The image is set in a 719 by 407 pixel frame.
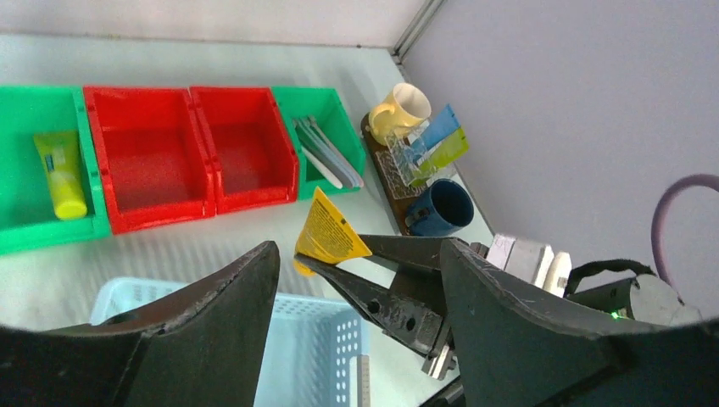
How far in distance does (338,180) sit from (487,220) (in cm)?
45.2

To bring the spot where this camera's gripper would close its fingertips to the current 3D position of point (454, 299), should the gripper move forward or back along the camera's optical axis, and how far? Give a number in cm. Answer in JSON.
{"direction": "back", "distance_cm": 2.4}

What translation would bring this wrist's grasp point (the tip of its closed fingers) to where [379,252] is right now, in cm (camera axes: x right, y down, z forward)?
(1.3, 1.3, 9.2)

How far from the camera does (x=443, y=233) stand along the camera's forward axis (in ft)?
1.980

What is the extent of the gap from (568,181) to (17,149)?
34.27 inches

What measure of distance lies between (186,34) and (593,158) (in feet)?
2.536

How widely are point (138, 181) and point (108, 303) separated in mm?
200

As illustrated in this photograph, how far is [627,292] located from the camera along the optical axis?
0.196 m

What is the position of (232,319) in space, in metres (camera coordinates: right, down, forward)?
(-0.034, 0.030, 0.096)

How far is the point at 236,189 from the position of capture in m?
0.555

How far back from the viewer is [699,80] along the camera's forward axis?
0.532m

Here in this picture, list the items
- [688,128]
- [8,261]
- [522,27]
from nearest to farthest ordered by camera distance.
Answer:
[8,261]
[688,128]
[522,27]

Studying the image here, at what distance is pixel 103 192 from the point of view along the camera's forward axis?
40.6cm

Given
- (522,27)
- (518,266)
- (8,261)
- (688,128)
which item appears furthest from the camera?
(522,27)

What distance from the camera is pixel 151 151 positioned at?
20.60 inches

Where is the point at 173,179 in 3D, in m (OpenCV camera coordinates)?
(-0.270, -0.035, 0.520)

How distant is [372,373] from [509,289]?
0.494 metres

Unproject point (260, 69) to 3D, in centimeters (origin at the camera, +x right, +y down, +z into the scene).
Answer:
(-19.6, -26.0, 70.1)

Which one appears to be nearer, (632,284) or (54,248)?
(632,284)

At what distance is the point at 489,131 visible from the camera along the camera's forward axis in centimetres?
82.3

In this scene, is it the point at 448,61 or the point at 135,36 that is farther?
the point at 448,61

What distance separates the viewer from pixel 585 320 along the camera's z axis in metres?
0.070

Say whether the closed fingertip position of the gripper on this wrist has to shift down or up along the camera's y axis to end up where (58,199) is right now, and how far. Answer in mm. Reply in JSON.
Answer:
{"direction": "up", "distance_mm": 24}

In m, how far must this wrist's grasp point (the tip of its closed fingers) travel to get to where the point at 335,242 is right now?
0.072

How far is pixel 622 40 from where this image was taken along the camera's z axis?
1.942ft

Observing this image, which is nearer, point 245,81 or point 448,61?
point 245,81

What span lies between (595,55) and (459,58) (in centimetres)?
29.0
